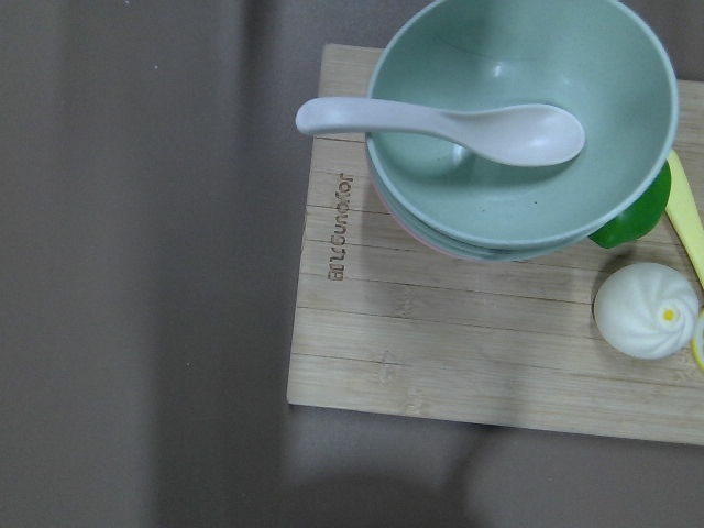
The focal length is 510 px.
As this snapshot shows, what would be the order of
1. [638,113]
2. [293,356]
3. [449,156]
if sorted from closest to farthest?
[638,113]
[449,156]
[293,356]

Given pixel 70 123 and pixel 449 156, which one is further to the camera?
pixel 70 123

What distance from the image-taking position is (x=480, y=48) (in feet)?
0.893

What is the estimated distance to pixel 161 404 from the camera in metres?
0.345

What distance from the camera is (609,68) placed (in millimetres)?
250

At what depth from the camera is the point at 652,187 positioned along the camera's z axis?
0.284 m

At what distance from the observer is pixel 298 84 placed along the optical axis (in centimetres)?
34.4

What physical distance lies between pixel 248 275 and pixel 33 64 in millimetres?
207

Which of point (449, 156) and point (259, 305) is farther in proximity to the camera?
point (259, 305)

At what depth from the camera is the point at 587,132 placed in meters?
0.265

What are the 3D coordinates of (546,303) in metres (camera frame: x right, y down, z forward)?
(0.127, 0.027, 0.334)

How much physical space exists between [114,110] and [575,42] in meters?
0.289

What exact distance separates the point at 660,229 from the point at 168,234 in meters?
0.328

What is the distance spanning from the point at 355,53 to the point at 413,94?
0.090 metres

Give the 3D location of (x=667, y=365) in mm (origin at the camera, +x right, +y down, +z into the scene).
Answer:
(207, 68, 334)

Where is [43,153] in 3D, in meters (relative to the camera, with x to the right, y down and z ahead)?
(-0.211, -0.074, 0.346)

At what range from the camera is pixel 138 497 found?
1.131 feet

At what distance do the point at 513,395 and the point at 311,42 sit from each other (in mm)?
272

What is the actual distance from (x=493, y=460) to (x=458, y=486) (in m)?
0.030

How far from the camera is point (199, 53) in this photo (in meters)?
0.345

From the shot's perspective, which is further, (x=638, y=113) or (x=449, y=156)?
(x=449, y=156)

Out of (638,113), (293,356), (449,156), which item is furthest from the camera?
(293,356)

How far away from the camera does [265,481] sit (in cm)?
34.4
